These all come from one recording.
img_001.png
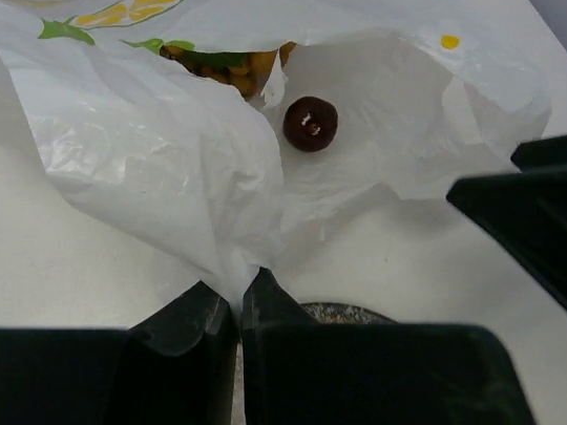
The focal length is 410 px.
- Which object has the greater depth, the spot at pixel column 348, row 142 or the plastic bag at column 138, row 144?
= spot at pixel column 348, row 142
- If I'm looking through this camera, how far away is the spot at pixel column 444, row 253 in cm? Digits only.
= 42.4
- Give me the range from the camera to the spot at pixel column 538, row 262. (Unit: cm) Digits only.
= 16.6
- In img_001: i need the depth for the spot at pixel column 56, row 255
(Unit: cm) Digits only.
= 34.7
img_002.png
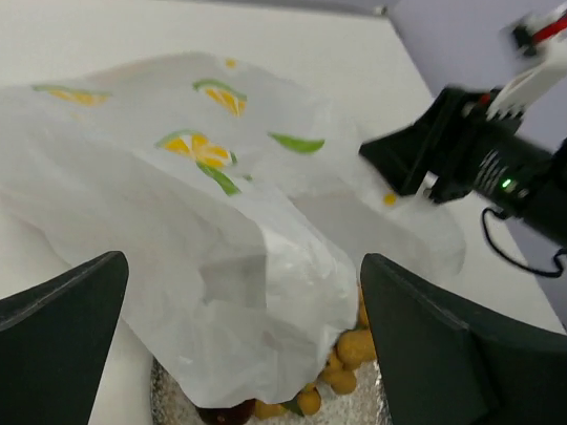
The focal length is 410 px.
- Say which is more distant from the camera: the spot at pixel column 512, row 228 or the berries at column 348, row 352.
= spot at pixel column 512, row 228
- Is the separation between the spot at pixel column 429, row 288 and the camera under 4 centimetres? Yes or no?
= no
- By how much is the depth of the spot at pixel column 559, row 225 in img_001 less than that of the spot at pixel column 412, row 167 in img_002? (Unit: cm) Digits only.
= 19.8
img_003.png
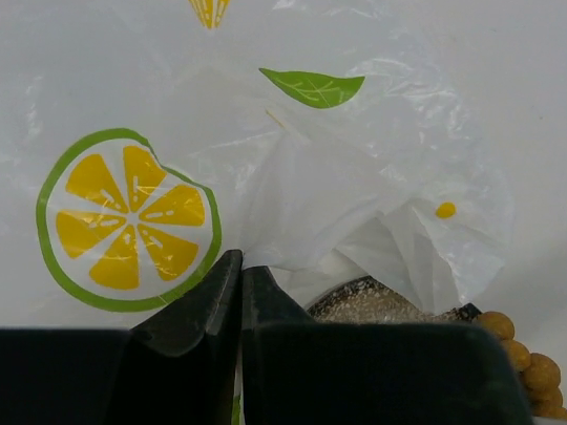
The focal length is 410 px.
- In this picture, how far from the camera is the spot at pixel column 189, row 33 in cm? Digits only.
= 35.6
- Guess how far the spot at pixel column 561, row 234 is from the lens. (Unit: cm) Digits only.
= 48.2
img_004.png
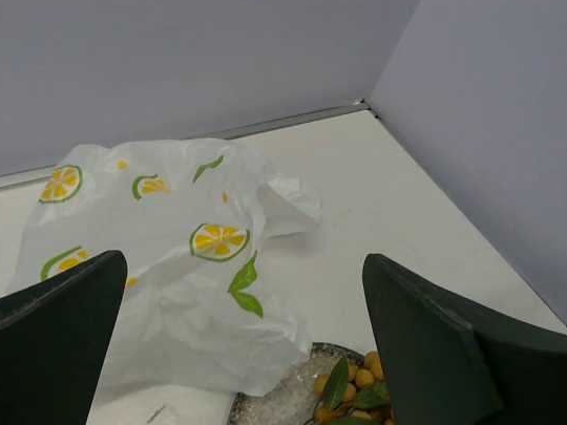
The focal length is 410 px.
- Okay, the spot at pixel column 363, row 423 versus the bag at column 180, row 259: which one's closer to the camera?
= bag at column 180, row 259
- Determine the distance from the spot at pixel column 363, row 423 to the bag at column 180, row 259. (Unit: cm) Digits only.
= 28.3
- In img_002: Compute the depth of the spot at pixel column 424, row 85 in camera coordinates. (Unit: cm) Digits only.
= 82.8
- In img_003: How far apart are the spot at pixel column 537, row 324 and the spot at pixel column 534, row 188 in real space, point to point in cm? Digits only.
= 15.2
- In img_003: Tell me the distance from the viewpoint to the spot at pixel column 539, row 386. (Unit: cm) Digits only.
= 31.5
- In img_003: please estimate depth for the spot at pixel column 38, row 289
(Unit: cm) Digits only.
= 29.5
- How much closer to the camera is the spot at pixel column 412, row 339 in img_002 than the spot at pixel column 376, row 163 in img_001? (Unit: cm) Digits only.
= 31.9
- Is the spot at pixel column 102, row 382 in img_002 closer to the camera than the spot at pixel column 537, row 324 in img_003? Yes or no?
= yes
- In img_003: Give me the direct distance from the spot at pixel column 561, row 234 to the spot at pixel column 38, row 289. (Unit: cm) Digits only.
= 53.4
